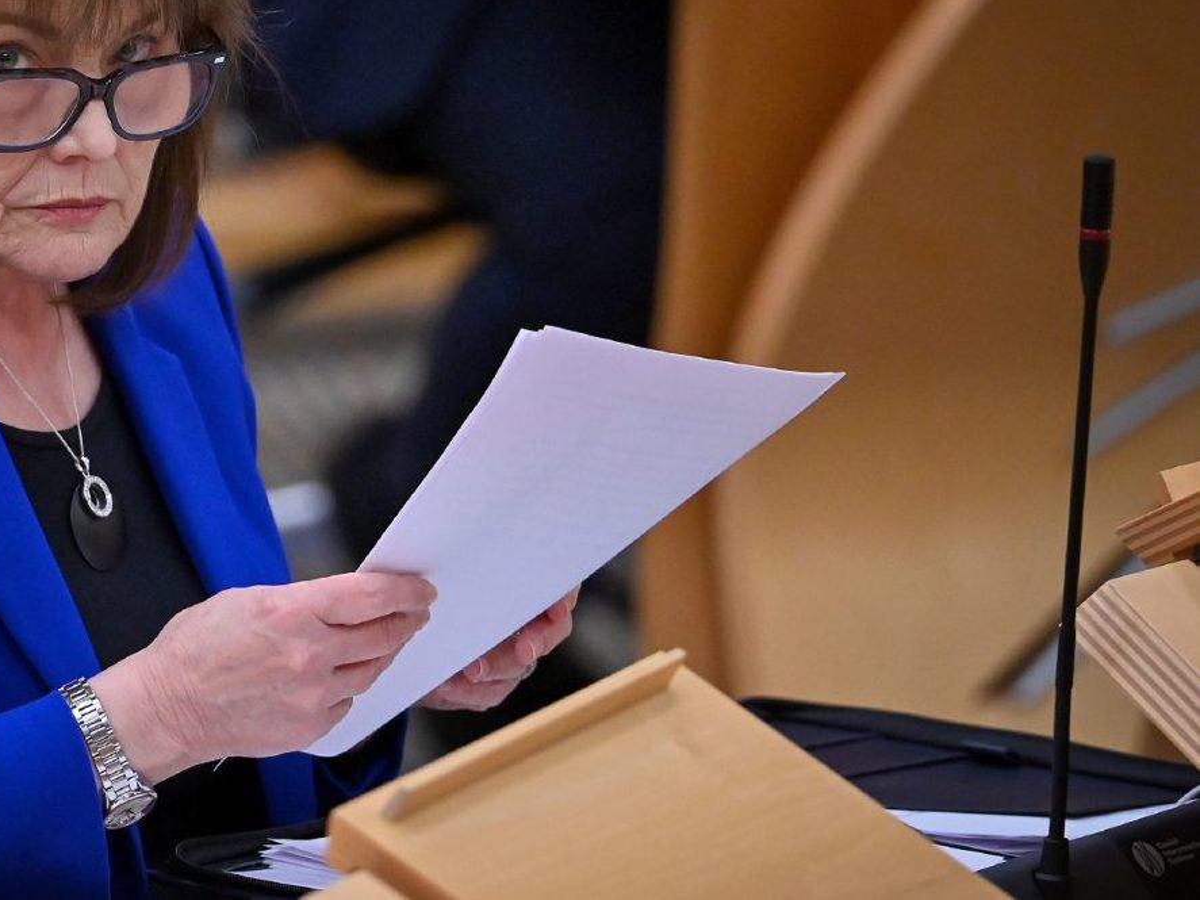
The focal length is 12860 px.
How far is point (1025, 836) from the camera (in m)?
5.579
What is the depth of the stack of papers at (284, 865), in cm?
553.4
